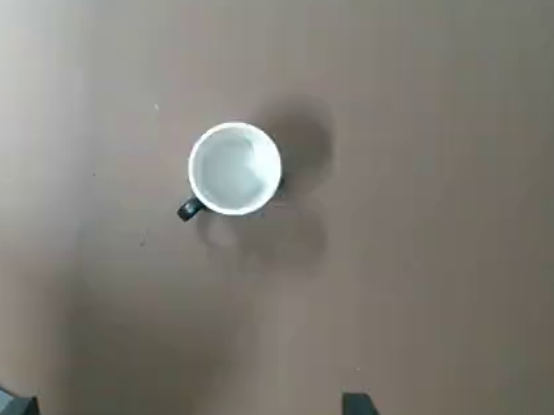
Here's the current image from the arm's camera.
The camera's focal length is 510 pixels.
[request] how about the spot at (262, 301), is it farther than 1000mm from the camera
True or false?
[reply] false
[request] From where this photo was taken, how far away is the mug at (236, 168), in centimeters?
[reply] I'd say 60.5cm.
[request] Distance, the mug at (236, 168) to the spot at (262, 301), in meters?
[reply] Roughly 0.164m.
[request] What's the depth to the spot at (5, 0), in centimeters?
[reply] That's 57.0cm.
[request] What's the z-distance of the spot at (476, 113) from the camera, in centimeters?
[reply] The camera is 64.8cm from the spot at (476, 113).
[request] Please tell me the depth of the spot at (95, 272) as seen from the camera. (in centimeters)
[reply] Somewhere near 59.3cm.
